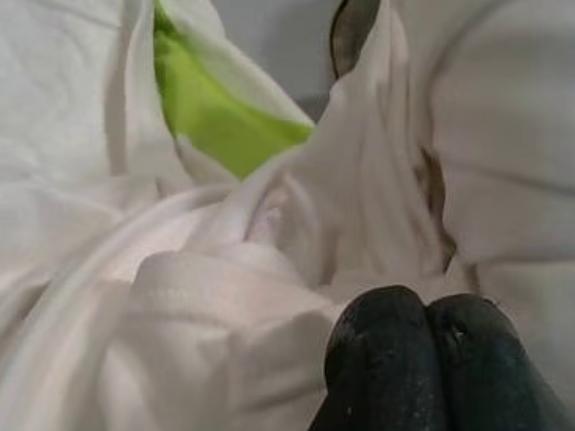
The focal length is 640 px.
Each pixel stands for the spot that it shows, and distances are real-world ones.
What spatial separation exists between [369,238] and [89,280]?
7.2 cm

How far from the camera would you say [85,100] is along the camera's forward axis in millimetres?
271

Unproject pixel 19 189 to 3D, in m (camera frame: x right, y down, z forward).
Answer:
(-0.079, -0.007, 0.204)

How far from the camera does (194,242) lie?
0.174 m

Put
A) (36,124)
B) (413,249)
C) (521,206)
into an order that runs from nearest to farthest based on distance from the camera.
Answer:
(521,206) → (413,249) → (36,124)

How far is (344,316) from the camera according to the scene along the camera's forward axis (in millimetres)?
96

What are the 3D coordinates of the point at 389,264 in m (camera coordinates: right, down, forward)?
(0.027, 0.013, 0.166)

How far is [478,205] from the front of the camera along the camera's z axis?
124mm

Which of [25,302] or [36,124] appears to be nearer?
[25,302]

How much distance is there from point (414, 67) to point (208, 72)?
17.5 cm

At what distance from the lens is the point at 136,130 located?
0.261 m

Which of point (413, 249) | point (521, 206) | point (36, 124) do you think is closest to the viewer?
point (521, 206)

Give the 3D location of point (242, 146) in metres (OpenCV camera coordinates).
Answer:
(-0.018, -0.029, 0.279)

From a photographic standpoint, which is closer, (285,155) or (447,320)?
(447,320)

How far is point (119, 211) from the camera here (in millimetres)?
202

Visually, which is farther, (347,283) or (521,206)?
(347,283)

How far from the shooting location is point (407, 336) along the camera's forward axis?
0.079 metres

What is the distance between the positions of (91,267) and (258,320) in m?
0.060

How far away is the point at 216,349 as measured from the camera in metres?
0.120

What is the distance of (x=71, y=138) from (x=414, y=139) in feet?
0.475

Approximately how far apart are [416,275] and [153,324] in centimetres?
6.4

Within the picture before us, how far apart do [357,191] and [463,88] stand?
60 mm

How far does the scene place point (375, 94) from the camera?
17.9cm
